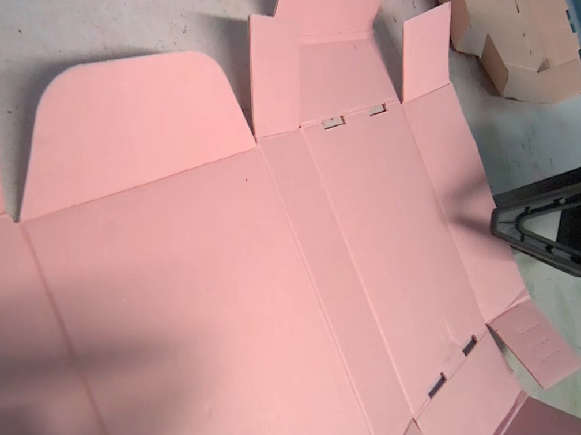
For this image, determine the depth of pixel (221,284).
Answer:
14.8 cm
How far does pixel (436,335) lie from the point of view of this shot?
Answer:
24.3 cm
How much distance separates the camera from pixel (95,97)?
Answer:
12.4 cm
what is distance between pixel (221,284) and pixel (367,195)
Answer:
11.1 cm
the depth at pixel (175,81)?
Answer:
14.6 cm
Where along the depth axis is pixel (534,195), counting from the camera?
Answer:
27.6 cm
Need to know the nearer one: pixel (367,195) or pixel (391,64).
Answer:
pixel (367,195)
